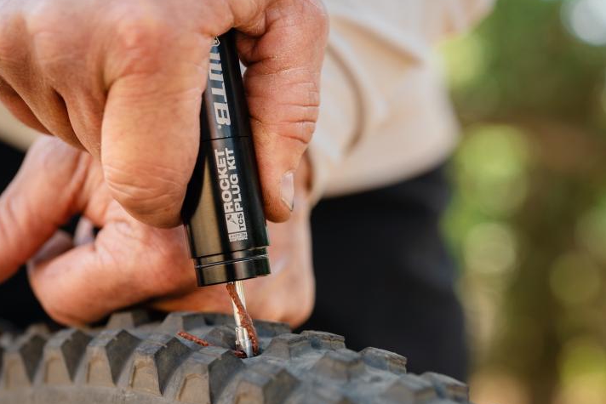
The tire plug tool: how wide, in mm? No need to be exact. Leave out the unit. 21
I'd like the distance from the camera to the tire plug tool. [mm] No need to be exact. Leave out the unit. 348
